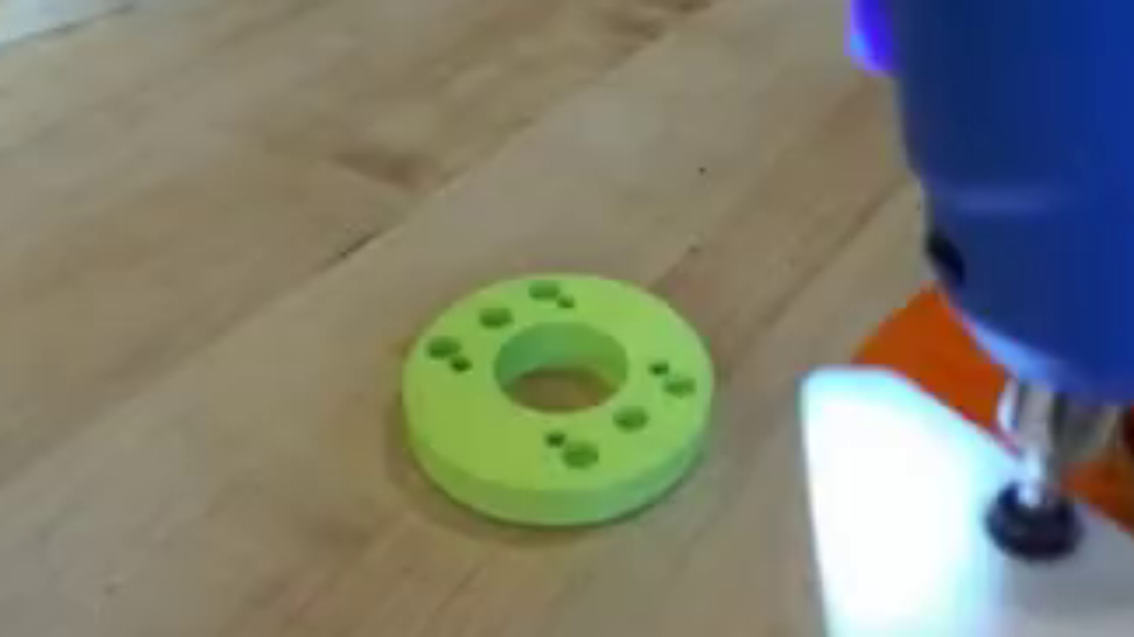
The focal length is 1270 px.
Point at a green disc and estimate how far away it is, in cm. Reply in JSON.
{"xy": [544, 467], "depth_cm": 34.0}
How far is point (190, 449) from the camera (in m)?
0.357
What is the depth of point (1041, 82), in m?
0.088
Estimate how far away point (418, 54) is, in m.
0.538
